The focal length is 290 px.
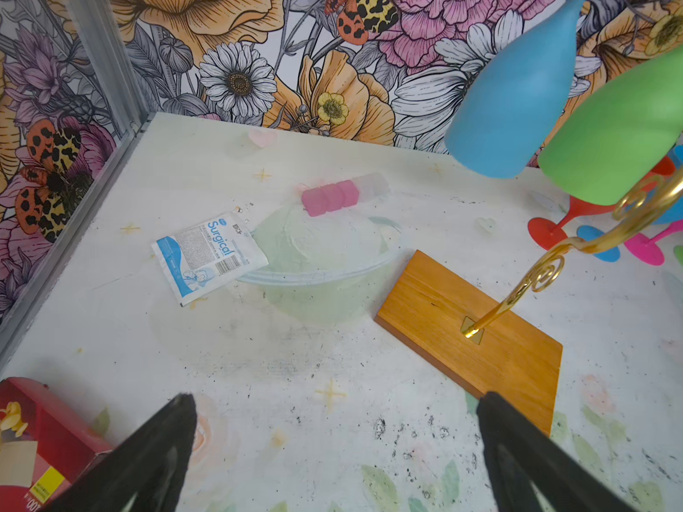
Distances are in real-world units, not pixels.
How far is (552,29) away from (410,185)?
1.039 ft

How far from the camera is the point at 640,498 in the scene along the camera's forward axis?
31.5 centimetres

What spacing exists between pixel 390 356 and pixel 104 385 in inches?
11.57

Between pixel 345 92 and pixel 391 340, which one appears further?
pixel 345 92

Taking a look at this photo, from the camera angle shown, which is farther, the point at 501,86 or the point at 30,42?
the point at 30,42

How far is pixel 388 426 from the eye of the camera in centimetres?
30.9

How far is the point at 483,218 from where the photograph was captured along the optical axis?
20.05 inches

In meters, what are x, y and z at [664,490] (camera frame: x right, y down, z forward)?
(0.349, 0.236, 0.324)

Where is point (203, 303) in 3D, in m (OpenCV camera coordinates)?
(-0.162, 0.052, 0.343)

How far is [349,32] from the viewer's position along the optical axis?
44.5cm

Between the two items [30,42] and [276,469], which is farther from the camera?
[30,42]

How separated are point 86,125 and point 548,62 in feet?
1.92

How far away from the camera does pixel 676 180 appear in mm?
165

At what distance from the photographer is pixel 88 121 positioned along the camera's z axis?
434 mm

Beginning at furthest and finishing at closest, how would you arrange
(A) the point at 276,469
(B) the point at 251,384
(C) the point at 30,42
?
(C) the point at 30,42, (B) the point at 251,384, (A) the point at 276,469

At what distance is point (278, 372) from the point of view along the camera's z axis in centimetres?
31.7

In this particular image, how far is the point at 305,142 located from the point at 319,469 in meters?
0.46

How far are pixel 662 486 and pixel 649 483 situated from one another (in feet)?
0.04

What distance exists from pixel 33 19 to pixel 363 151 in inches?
18.41

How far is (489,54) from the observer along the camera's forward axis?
1.545 ft

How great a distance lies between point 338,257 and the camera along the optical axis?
1.354 ft

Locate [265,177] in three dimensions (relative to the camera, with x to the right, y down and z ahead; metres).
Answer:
(-0.124, -0.120, 0.470)

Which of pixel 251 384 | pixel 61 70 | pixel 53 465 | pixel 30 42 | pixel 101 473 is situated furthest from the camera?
pixel 61 70
